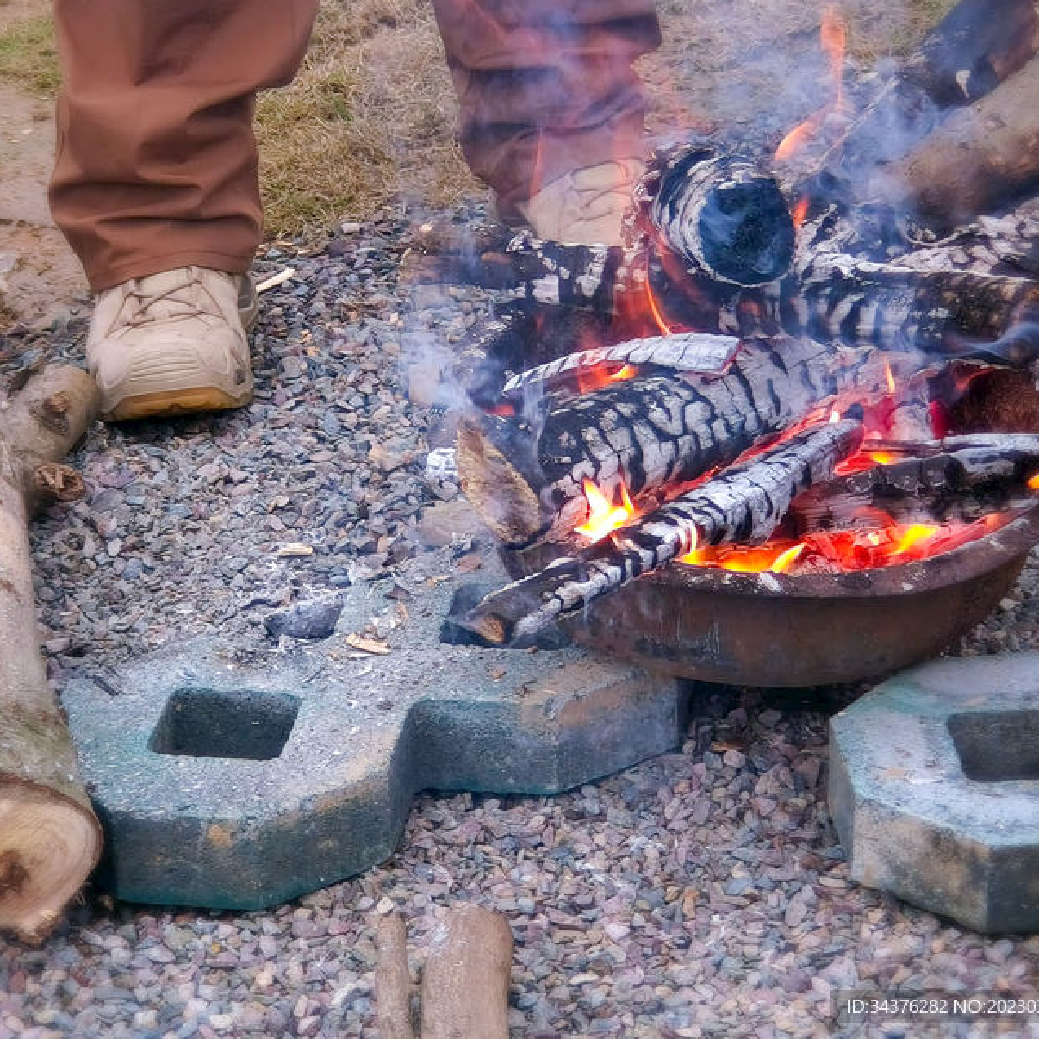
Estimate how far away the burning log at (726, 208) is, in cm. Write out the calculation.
Edges: (639, 210), (790, 211)
Real size ≈ 21.8 cm
Size in the image = sqrt((790 - 639)^2 + (211 - 210)^2) = 151 px
Focal length ≈ 1460 px
Distance from the camera = focal length * real size / size in the image = 1460 * 21.8 / 151 = 210.8 cm
